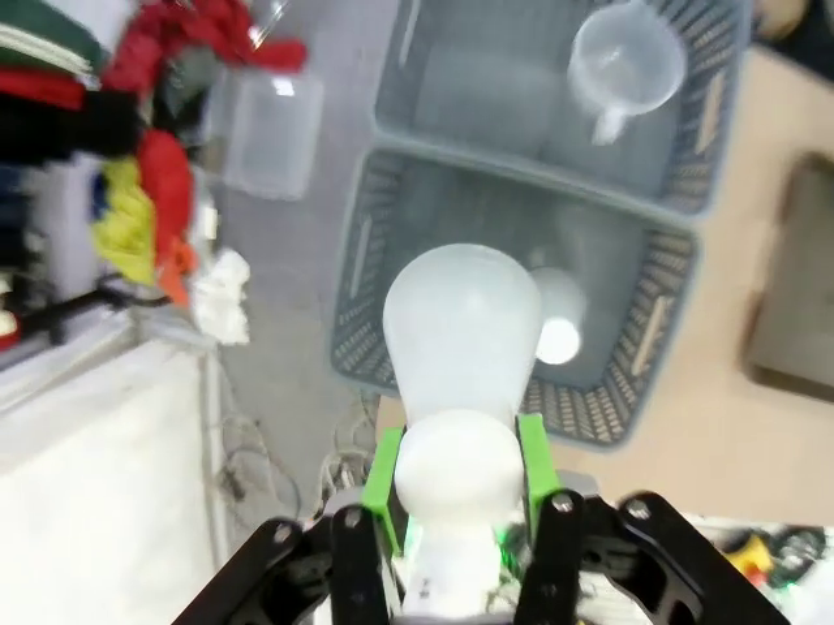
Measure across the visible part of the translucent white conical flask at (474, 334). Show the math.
Physical span ≈ 6.7 cm
Edges: (384, 332), (538, 336)
Span in pixels = sqrt((538 - 384)^2 + (336 - 332)^2) = 154 px
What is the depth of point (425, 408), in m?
0.147
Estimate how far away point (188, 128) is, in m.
1.316
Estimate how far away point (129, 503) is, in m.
1.292
